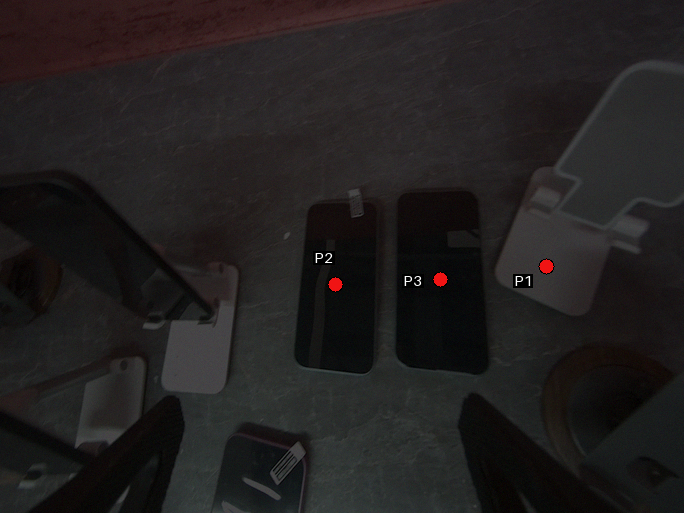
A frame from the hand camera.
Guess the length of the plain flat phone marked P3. ~14.3 cm
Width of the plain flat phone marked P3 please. ~6.8 cm
